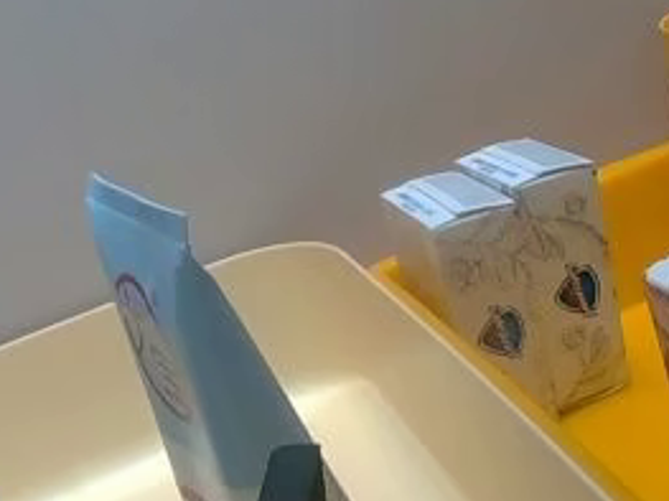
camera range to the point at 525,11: 49.1 cm
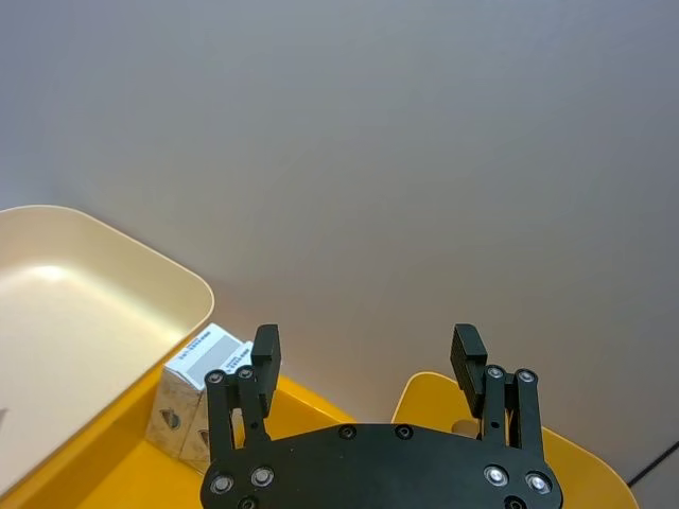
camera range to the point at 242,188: 38.3 cm
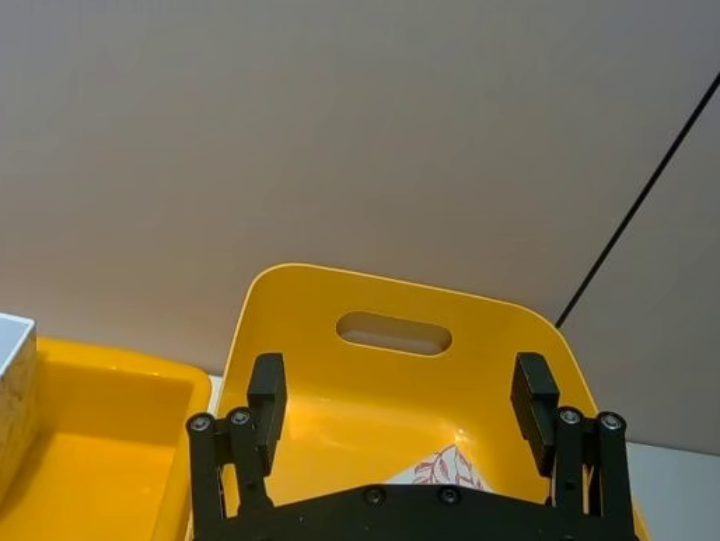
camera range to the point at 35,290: 36.0 cm
